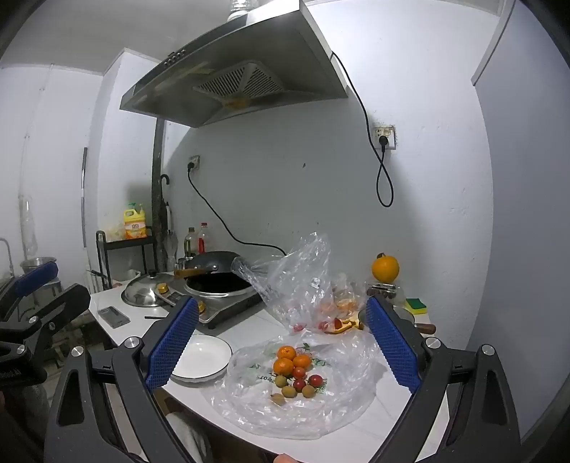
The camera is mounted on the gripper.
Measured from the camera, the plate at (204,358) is 0.450 metres away.
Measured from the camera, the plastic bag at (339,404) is 0.295 metres away.
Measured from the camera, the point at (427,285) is 0.704 metres away.
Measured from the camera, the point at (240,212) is 1.049 metres away.
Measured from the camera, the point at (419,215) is 0.706 metres away.
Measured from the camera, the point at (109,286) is 0.928 metres away.
